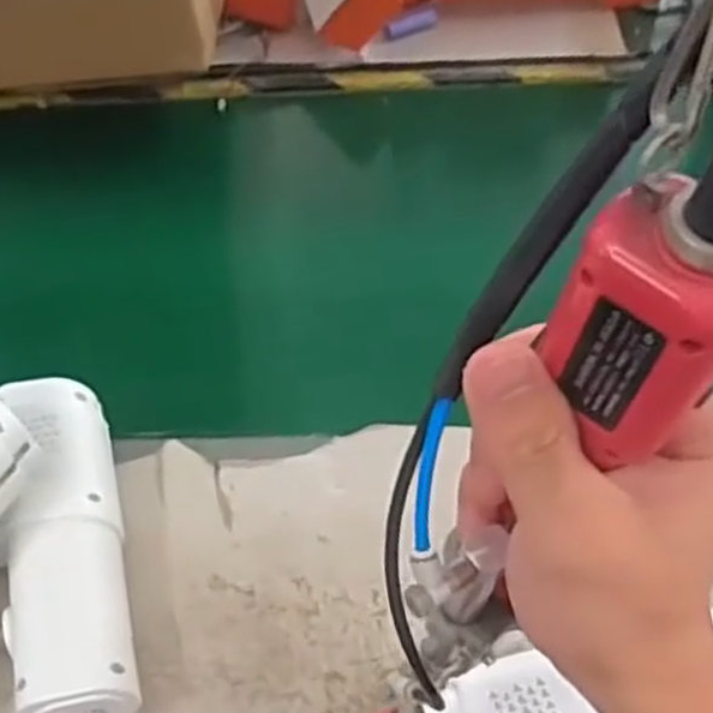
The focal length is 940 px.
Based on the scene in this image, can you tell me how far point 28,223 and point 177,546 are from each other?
0.450 meters

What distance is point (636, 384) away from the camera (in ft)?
0.728

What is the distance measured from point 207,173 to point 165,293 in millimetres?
121

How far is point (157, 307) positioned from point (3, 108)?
0.233 meters

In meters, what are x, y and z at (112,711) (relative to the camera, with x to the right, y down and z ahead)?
(-0.128, 0.184, 0.458)

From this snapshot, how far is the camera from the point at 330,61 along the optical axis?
0.932 metres

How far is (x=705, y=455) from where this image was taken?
0.256 m

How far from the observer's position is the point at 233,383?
101.7cm

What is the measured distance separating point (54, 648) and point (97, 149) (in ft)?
1.848

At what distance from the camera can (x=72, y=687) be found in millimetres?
451

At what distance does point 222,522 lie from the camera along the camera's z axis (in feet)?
1.868

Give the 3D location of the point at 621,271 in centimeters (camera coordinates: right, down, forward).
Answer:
(5.5, -1.6, 20.9)

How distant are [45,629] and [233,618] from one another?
112mm

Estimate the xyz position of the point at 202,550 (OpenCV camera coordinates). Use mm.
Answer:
(-95, 119, 557)

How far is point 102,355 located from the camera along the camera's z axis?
35.22 inches

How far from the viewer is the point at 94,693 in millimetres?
455

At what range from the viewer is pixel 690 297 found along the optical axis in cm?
20.4

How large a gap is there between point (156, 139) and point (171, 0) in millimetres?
144
